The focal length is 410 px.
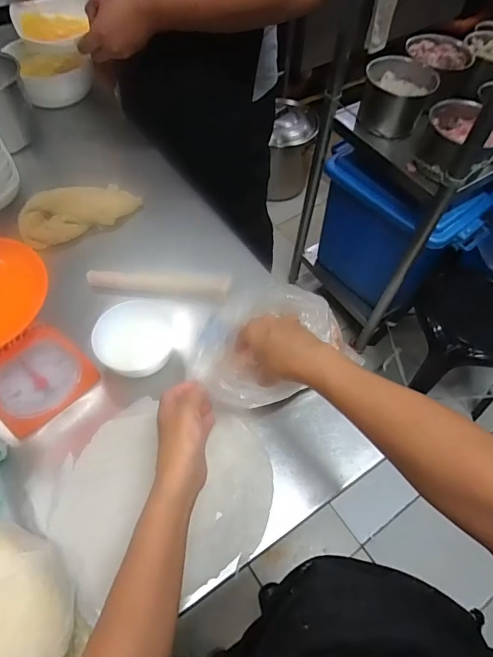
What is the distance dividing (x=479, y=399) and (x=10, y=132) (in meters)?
1.433

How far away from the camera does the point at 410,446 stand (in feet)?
1.056

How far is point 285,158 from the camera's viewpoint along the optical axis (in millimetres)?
1822

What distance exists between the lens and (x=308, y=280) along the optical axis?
64.60 inches

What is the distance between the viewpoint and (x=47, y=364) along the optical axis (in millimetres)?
483

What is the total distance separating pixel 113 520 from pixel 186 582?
105mm

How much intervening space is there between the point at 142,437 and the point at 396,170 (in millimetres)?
916

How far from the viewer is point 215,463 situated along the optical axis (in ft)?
1.607

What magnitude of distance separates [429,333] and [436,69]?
673mm

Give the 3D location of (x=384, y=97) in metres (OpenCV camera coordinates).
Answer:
(0.336, -0.562, 1.016)

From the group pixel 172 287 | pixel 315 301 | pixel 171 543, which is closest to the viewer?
pixel 171 543

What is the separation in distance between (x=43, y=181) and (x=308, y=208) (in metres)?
0.808

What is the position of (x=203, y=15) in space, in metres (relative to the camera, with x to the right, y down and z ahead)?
(-0.074, -0.537, 0.715)

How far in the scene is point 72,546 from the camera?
1.419ft

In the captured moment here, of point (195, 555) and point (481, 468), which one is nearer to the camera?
point (481, 468)

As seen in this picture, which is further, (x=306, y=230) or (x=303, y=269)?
(x=303, y=269)

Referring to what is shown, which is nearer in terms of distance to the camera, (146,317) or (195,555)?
(195,555)

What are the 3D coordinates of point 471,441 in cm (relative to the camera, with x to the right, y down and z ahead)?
(15.9, 8.0, 29.0)

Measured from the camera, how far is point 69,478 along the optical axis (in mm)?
470

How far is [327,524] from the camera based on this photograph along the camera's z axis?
120.2cm

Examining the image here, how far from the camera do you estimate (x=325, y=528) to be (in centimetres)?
119.6

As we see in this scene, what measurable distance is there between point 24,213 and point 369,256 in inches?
37.80

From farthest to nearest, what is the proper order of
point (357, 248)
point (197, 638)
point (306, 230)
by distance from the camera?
point (306, 230), point (357, 248), point (197, 638)
